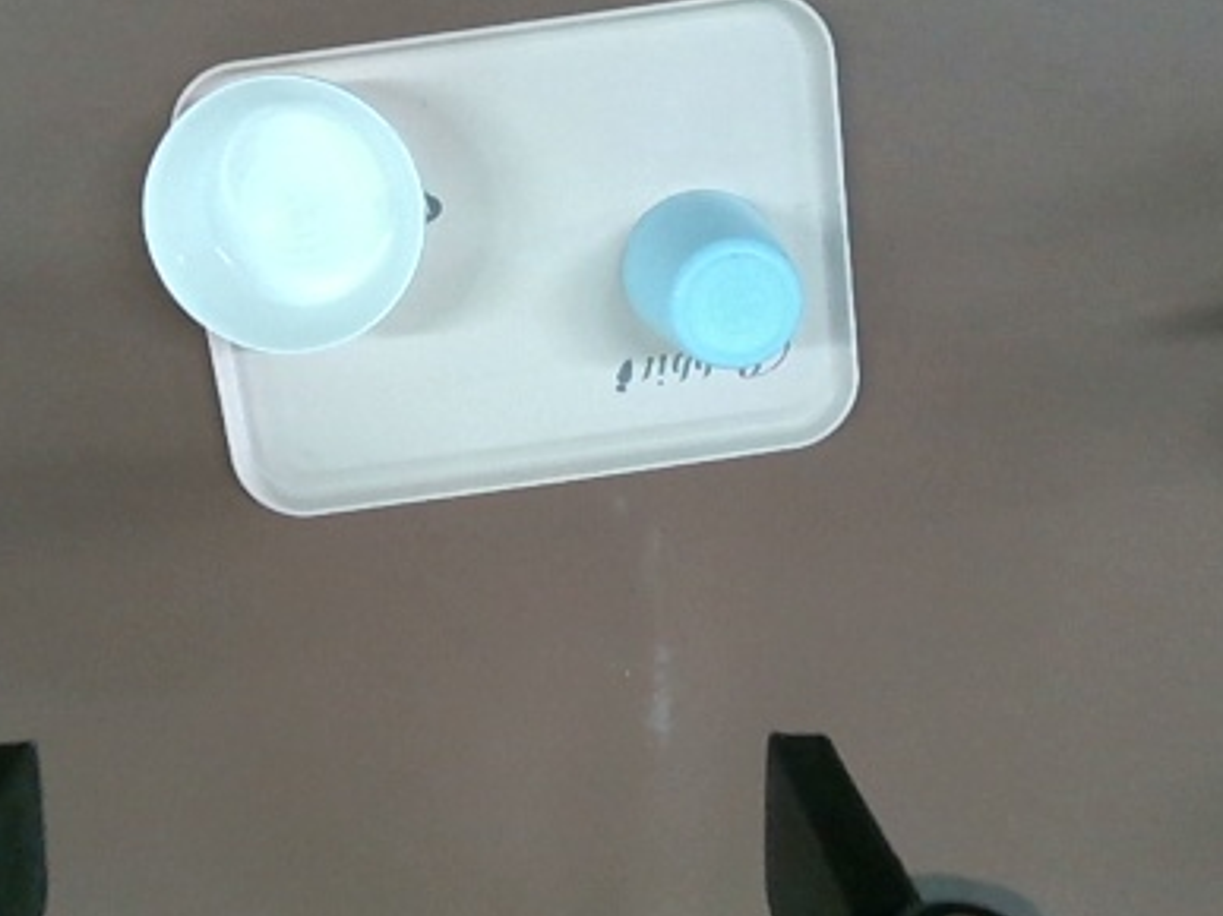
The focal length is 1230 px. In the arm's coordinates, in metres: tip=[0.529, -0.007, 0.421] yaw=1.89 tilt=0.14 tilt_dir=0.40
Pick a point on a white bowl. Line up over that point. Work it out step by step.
White bowl: pixel (282, 219)
Where the gripper would land: (453, 222)
Error right in the image ≈ -0.077 m
Error up in the image ≈ 0.005 m
Image right, in the arm's axes = (cos(yaw), sin(yaw)) = (cos(1.89), sin(1.89)) = (-0.314, 0.949)
Image up, in the arm's axes = (-sin(yaw), cos(yaw)) = (-0.949, -0.314)
Move = error right · image right + error up · image up = -0.077 · (-0.314, 0.949) + 0.005 · (-0.949, -0.314) = (0.019, -0.075) m
Target = tip + move = (0.529, -0.007) + (0.019, -0.075) = (0.548, -0.082) m
Distance to move = √(0.019² + (-0.075)²) = 0.077 m
Lined up before the move (within 0.02 m)? 0.077 ≥ 0.02, so no
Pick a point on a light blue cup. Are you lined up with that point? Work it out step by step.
Light blue cup: pixel (712, 282)
Where the gripper would land: (453, 222)
Error right in the image ≈ 0.107 m
Error up in the image ≈ -0.012 m
Image right, in the arm's axes = (cos(yaw), sin(yaw)) = (cos(1.89), sin(1.89)) = (-0.314, 0.949)
Image up, in the arm's axes = (-sin(yaw), cos(yaw)) = (-0.949, -0.314)
Move = error right · image right + error up · image up = 0.107 · (-0.314, 0.949) + (-0.012) · (-0.949, -0.314) = (-0.022, 0.105) m
Target = tip + move = (0.529, -0.007) + (-0.022, 0.105) = (0.507, 0.098) m
Distance to move = √((-0.022)² + 0.105²) = 0.107 m
Lined up (within 0.02 m)? 0.107 ≥ 0.02, so no
